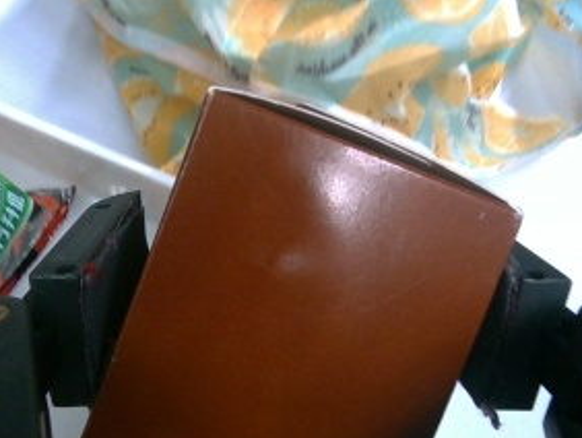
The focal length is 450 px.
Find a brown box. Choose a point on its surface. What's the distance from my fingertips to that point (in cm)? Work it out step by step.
Where the fingertips would meet: at (275, 221), depth ~ 11.2 cm
Brown box: at (314, 284), depth ~ 6.8 cm
Forward = object depth - fingertip depth = 6.8 - 11.2 = -4.4 cm
Right of the fingertips ~ 0.2 cm
Down from the fingertips ~ 0.9 cm
Straight-line distance = sqrt(forward**2 + right**2 + down**2) = sqrt((-4.4)**2 + 0.2**2 + 0.9**2) = 4.5 cm
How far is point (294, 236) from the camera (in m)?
0.07
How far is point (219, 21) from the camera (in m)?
0.14
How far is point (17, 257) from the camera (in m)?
0.16
